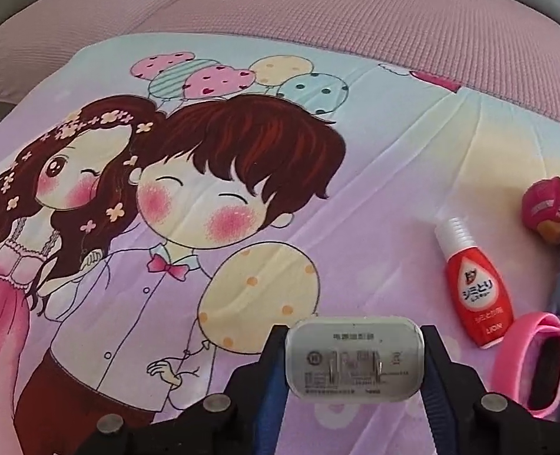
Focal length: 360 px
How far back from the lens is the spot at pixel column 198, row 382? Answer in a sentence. The distance from the camera to the spot at pixel column 198, row 382 is 16.1 centimeters.
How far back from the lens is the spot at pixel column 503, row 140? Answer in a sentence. The distance from the camera to the spot at pixel column 503, row 140 is 24.5 centimeters.
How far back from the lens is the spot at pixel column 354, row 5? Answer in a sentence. The distance from the camera to the spot at pixel column 354, row 5 is 42.7 centimeters.
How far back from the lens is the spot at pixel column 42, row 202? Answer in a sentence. The distance from the camera to the spot at pixel column 42, row 202 is 23.3 centimeters.
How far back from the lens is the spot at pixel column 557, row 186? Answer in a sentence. The distance from the camera to the spot at pixel column 557, row 186 is 17.3 centimeters.
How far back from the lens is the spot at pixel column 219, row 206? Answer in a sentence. The distance from the camera to the spot at pixel column 219, row 206 is 21.9 centimeters.
